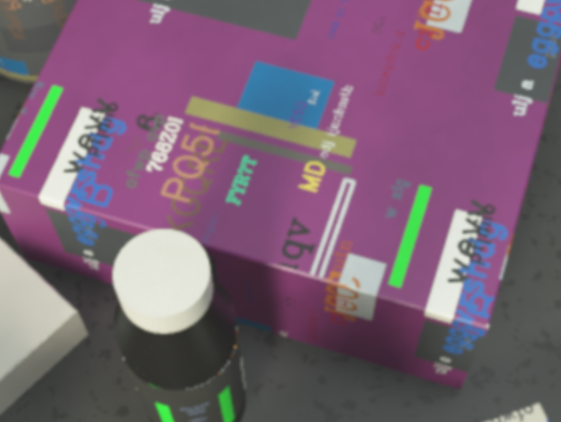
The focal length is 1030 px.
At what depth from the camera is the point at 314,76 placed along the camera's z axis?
42.3 centimetres

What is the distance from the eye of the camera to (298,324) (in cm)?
42.4

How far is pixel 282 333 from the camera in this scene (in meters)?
0.439

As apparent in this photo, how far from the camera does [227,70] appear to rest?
16.73 inches

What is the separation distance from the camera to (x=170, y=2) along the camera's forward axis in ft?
1.451

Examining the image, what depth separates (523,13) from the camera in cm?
43.6

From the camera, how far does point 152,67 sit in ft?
1.399

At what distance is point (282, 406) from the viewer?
427mm

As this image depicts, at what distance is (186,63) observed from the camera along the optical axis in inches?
16.81
